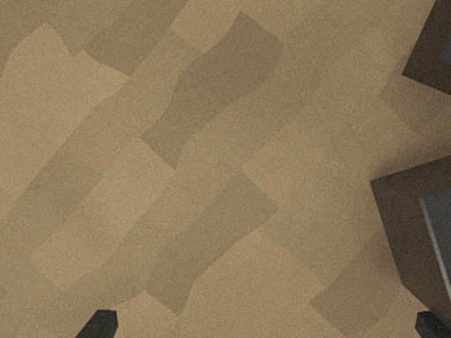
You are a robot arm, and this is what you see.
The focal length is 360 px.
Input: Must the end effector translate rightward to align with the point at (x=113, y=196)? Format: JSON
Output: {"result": false}
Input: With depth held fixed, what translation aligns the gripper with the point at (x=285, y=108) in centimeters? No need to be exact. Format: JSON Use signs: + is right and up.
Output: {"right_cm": 1, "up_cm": 6}
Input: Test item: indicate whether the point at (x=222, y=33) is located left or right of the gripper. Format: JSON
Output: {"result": "left"}
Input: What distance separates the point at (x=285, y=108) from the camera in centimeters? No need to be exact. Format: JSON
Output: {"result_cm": 13}
